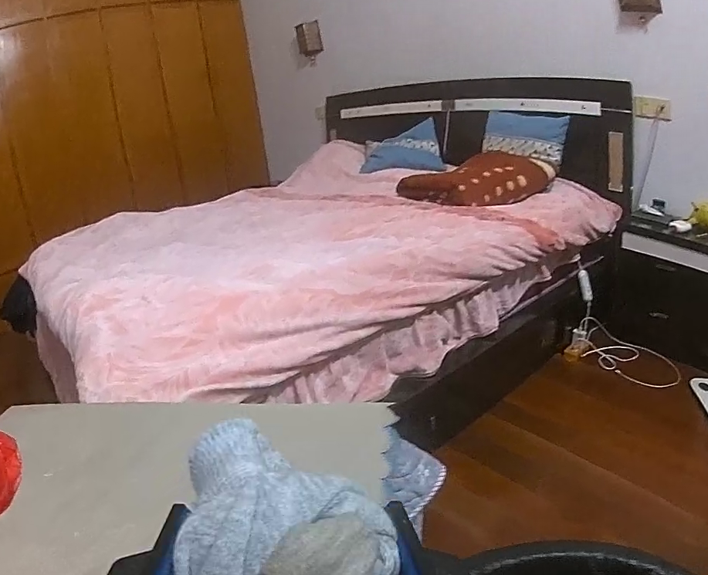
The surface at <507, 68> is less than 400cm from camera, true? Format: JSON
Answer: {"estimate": true}
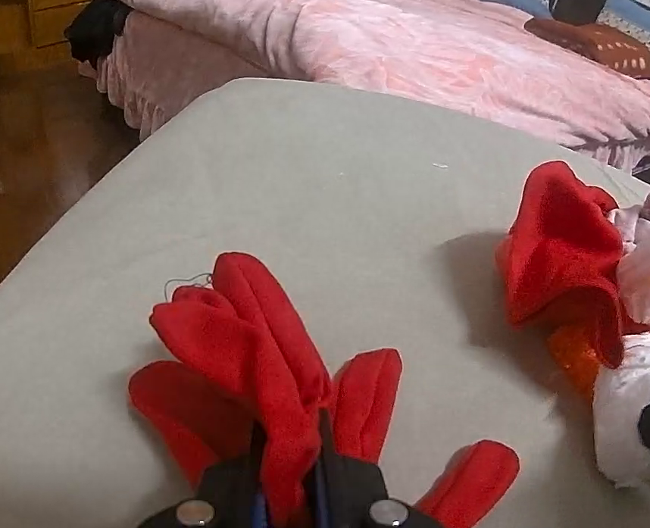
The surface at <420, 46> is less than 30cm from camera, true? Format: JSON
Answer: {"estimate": false}
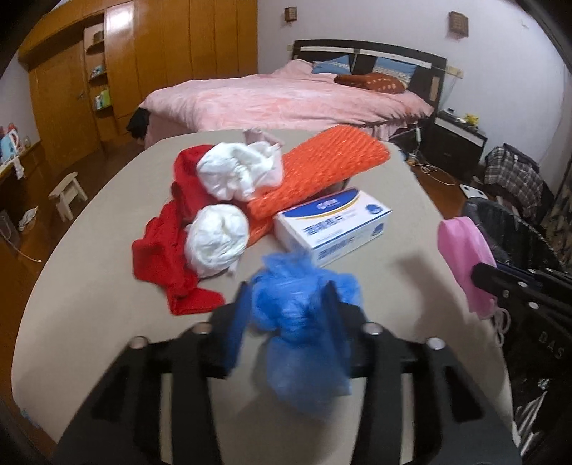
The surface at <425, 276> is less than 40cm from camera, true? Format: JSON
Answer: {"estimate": true}
